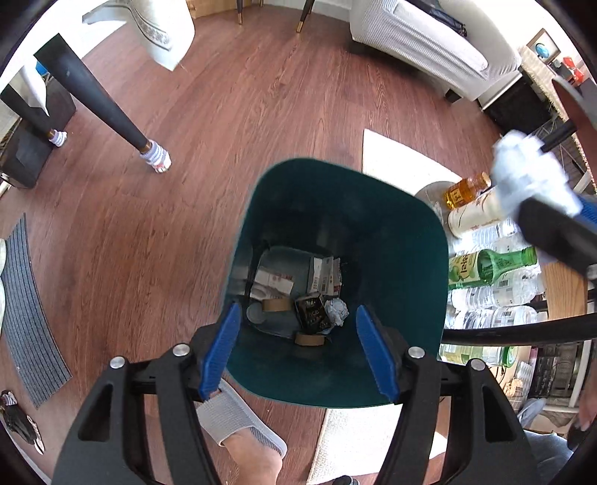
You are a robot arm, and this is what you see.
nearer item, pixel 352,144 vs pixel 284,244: pixel 284,244
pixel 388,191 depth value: 230 millimetres
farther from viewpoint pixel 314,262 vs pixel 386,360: pixel 314,262
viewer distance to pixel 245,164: 506 millimetres
